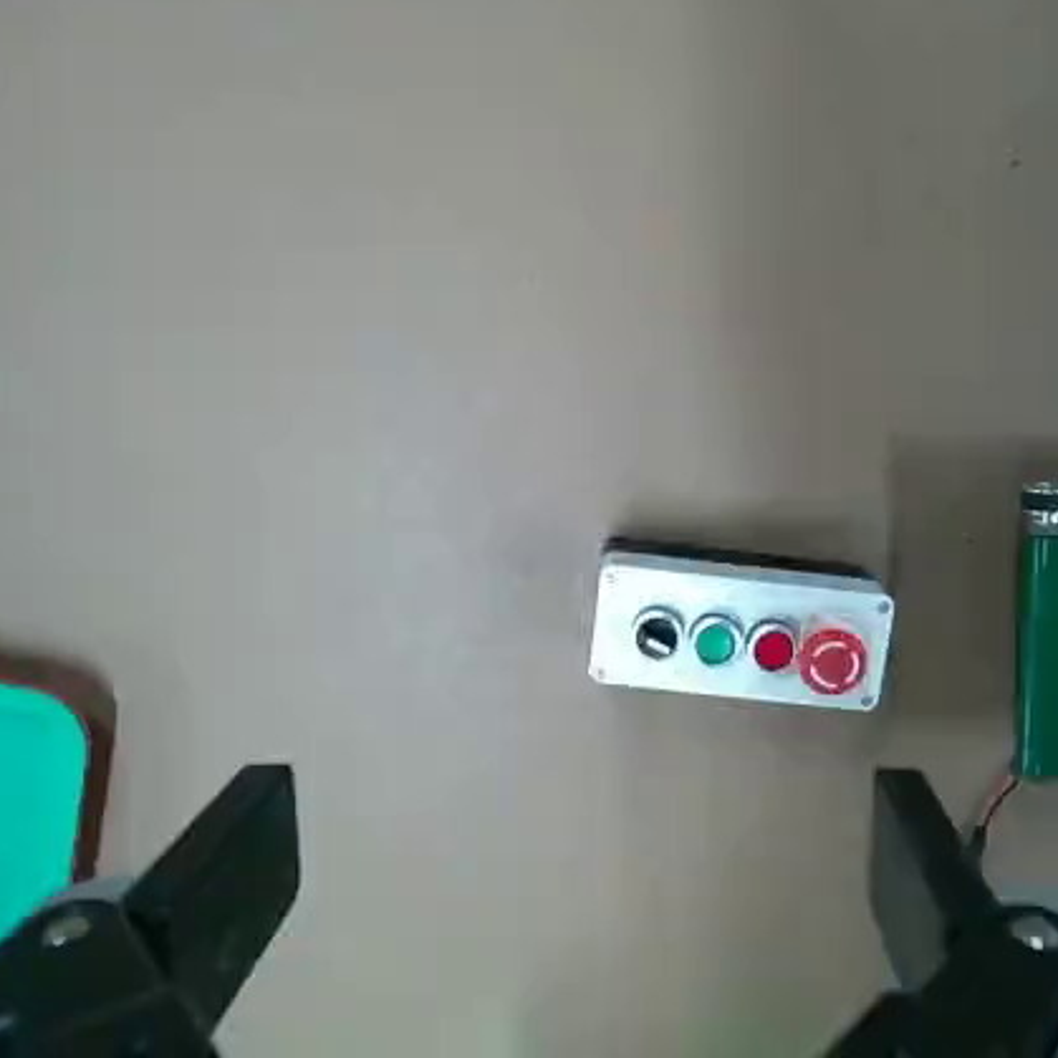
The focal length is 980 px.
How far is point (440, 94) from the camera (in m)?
0.57
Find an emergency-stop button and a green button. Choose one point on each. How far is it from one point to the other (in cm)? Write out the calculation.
Emergency-stop button: at (832, 660), depth ≈ 54.8 cm
Green button: at (715, 642), depth ≈ 55.5 cm
Gap in the image plane ≈ 6.5 cm
Depth gap = 55.5 - 54.8 = 0.7 cm
Total distance = sqrt(gap in the image plane^2 + depth gap^2) = sqrt(6.5^2 + 0.7^2) = 6.5 cm
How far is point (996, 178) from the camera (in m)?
0.59
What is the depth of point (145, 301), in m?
0.59
